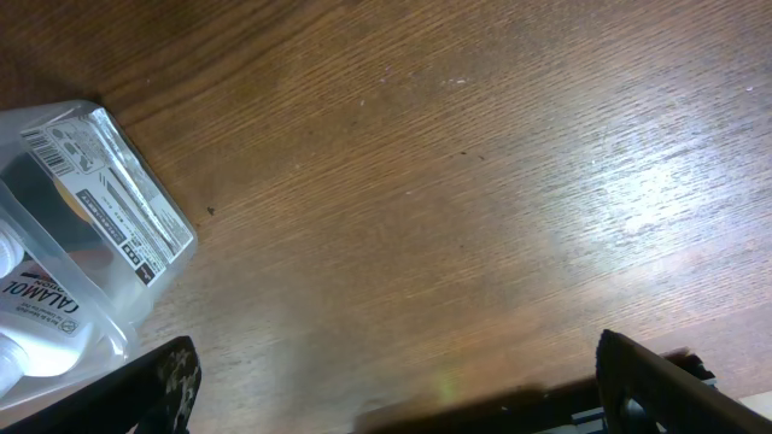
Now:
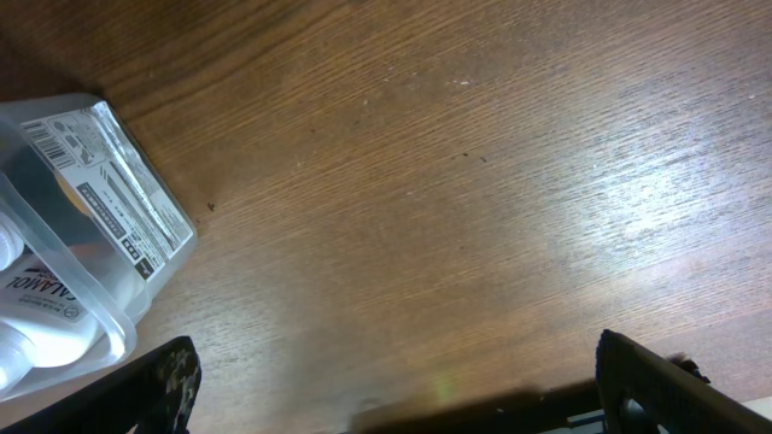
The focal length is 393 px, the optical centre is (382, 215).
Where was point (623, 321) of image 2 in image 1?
[625, 316]
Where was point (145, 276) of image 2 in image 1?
[146, 281]
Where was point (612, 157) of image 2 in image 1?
[610, 152]
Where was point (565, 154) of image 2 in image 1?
[563, 151]
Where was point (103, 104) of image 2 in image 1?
[101, 110]
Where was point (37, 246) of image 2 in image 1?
[37, 253]
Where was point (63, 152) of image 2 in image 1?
[62, 159]
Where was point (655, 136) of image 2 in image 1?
[653, 131]
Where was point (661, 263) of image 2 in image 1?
[662, 258]
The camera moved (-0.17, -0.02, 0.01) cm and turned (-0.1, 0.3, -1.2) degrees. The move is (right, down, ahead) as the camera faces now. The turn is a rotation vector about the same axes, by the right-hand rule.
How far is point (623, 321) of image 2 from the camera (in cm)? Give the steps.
In image 1: (625, 316)
Lens distortion: small
Corrected for the turn = (625, 316) rotated by (0.1, -0.3, 1.2) degrees = (620, 320)
Shift in x = 620 - 623 = -3 px, too small to triangulate
Estimated depth ≈ 28.1 cm
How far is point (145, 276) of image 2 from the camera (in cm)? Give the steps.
In image 1: (146, 281)
Lens distortion: small
Corrected for the turn = (146, 281) rotated by (0.1, -0.3, 1.2) degrees = (142, 276)
Shift in x = 142 - 145 = -3 px, too small to triangulate
Estimated depth ≈ 20.6 cm
